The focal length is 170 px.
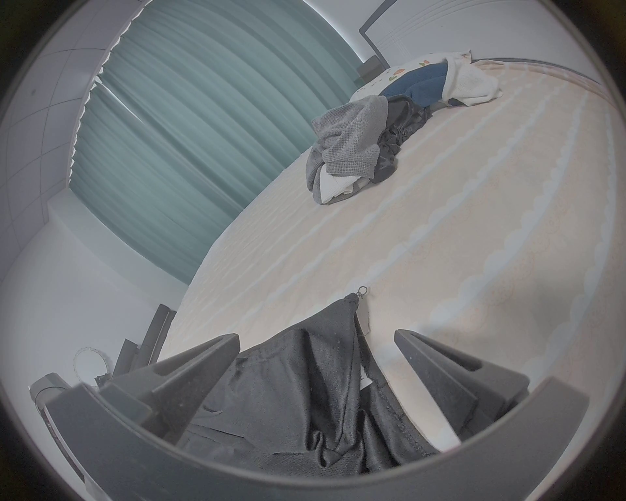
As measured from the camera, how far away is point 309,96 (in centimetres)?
105.7

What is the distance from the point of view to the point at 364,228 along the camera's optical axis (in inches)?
8.64

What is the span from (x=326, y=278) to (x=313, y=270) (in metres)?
0.03

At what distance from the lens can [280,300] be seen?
0.820 feet

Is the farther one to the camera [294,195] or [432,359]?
[294,195]

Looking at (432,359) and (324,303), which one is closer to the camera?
(432,359)

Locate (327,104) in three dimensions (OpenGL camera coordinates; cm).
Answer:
(12.4, 120.8, -113.0)

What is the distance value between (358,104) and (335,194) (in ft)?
0.63

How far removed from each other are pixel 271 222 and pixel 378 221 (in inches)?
15.09

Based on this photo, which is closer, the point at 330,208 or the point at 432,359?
the point at 432,359

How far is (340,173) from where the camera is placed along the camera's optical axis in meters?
0.26

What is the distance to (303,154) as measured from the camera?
103.5 cm

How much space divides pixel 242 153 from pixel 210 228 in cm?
90.1

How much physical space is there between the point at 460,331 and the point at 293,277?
0.721ft

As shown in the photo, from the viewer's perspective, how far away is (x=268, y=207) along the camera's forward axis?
26.86 inches

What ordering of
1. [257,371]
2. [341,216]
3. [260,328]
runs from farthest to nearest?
[341,216] > [260,328] > [257,371]

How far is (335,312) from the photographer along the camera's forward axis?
6.10 inches

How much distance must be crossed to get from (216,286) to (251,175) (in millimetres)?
1217

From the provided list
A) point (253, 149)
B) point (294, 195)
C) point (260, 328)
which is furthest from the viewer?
point (253, 149)

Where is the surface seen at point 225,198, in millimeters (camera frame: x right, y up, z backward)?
(-856, 514, -1520)

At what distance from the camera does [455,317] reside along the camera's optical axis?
0.10 meters

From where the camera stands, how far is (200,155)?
1.22 m

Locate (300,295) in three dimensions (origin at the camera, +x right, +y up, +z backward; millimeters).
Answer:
(-17, -61, -226)
